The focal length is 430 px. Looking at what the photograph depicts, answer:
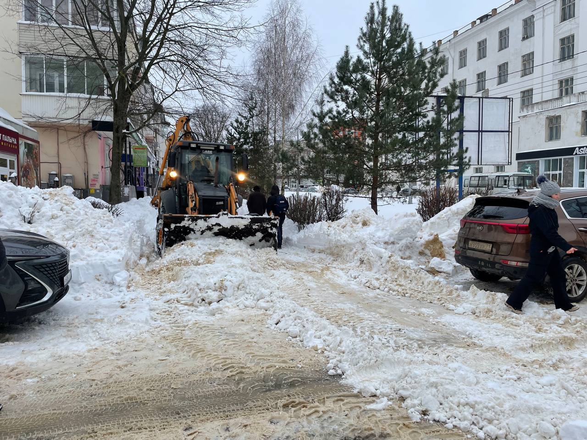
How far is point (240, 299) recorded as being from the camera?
6371 millimetres

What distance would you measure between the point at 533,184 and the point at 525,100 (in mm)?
15873

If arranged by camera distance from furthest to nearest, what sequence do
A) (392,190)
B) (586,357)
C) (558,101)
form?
(558,101) > (392,190) > (586,357)

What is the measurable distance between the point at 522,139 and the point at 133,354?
4030cm

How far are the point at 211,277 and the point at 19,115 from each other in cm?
2073

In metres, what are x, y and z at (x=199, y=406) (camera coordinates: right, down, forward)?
(-0.75, 1.49, 3.43)

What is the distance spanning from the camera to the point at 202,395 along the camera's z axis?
362 centimetres

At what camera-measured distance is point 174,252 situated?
8.94m

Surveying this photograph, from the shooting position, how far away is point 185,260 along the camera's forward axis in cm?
838

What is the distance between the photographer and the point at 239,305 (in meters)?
6.22

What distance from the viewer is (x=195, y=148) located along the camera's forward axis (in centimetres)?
1110

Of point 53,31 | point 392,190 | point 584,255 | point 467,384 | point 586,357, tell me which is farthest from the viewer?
point 53,31

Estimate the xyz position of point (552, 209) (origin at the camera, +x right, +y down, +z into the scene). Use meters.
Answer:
(3.64, -0.15, 6.02)

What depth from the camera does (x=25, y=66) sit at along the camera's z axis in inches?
816

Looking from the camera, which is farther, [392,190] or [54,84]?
[54,84]

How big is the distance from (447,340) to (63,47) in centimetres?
1752

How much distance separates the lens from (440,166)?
1368 cm

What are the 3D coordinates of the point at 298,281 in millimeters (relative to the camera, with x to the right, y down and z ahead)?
(97, 1127, 7902)

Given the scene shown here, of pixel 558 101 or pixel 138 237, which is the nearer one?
pixel 138 237

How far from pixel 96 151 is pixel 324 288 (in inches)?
776

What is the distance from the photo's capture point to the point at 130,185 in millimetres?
26500

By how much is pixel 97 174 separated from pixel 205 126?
9.45 m

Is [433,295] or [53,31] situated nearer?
[433,295]
